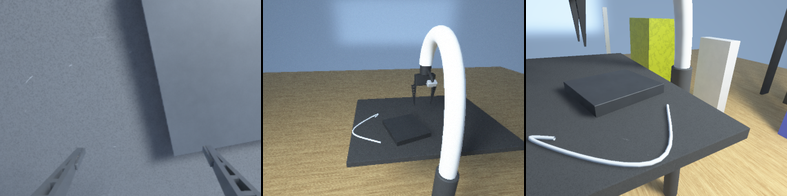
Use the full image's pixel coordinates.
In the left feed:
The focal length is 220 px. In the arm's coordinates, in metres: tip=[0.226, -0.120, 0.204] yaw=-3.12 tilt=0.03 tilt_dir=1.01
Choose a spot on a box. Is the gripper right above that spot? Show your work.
Box: pixel (244, 44)
Going straight down, the gripper lands at: (144, 98)
Error right in the image ≈ 0.108 m
Error up in the image ≈ 0.069 m
Image right, in the arm's axes = (cos(yaw), sin(yaw)) = (cos(-3.12), sin(-3.12)) = (-1.000, -0.022)
Image up, in the arm's axes = (-sin(yaw), cos(yaw)) = (0.022, -1.000)
Move = error right × image right + error up × image up = 0.108 × (-1.000, -0.022) + 0.069 × (0.022, -1.000) = (-0.106, -0.071) m
Target = tip + move = (0.226, -0.120) + (-0.106, -0.071) = (0.120, -0.191) m
Length of the move = √((-0.106)² + (-0.071)²) = 0.128 m
Lined up (within 0.02 m)? 0.128 ≥ 0.02, so no
